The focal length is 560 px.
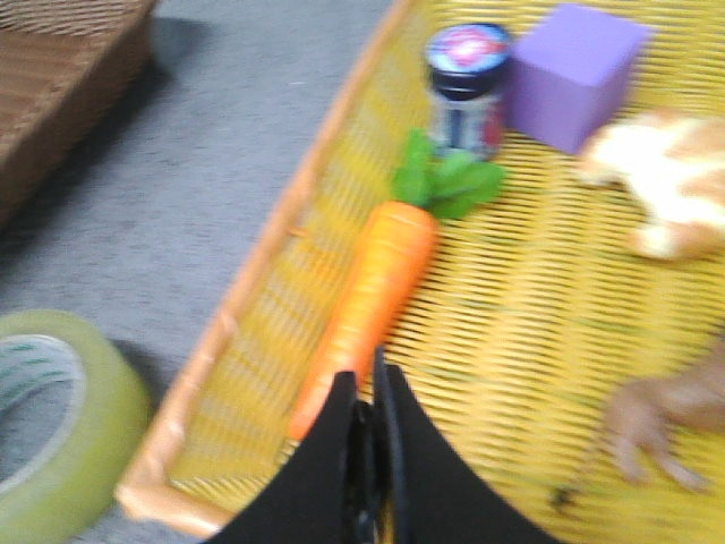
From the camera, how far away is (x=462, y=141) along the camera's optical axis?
35.2 cm

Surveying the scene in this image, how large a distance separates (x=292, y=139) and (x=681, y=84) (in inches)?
11.12

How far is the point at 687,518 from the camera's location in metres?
0.244

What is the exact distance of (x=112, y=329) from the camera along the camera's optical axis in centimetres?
34.0

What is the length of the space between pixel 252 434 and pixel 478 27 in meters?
0.260

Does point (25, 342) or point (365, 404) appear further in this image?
point (25, 342)

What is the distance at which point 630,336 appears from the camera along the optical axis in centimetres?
29.8

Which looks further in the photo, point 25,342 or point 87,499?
point 25,342

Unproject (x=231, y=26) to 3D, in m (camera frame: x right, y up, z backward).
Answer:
(-0.120, 0.219, -0.531)

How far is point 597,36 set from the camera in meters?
0.346

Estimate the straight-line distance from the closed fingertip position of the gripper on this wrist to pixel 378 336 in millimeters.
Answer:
173

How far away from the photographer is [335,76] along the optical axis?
0.465m

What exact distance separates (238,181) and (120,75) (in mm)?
146

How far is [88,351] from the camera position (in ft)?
0.903

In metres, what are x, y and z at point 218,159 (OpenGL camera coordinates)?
(-0.106, 0.075, -0.420)

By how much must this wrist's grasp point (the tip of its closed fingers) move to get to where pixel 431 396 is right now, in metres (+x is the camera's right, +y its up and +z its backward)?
(0.034, -0.039, -0.173)

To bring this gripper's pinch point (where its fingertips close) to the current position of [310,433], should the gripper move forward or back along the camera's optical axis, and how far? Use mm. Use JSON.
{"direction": "back", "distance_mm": 29}

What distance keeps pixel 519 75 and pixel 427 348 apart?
185mm

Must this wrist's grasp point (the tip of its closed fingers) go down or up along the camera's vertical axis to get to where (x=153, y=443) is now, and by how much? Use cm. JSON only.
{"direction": "down", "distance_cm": 4.0}

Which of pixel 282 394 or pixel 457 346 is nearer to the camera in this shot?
pixel 282 394

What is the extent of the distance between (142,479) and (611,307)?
24.8 cm

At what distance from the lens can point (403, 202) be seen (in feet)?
1.081

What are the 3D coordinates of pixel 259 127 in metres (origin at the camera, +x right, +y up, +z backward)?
(-0.078, 0.103, -0.437)

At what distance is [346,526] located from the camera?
66 millimetres

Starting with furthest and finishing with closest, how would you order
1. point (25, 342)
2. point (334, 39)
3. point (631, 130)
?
point (334, 39)
point (631, 130)
point (25, 342)

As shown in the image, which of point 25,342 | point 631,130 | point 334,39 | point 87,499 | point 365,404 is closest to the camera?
point 365,404

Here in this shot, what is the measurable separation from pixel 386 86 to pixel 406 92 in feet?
0.065
